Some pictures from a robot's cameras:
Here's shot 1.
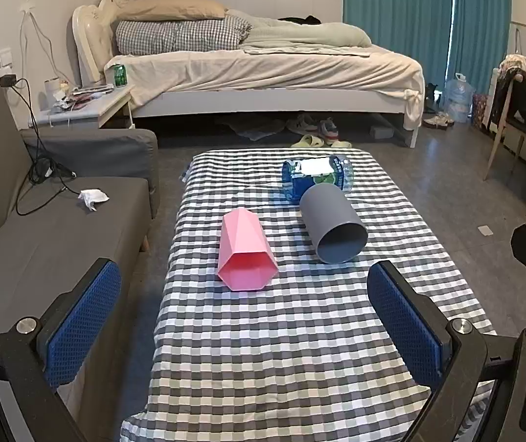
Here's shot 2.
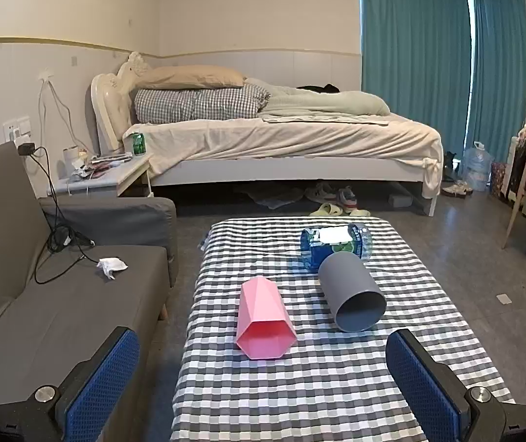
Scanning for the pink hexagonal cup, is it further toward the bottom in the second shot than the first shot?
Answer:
yes
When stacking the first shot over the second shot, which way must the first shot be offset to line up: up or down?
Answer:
down
